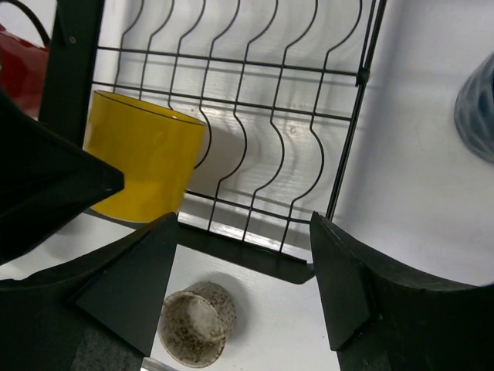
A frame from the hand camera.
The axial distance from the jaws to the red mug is 209 mm.
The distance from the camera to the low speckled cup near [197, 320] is 314 mm.
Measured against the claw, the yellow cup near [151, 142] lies left.
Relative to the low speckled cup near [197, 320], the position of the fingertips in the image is higher.
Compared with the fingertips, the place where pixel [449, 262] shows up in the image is lower.
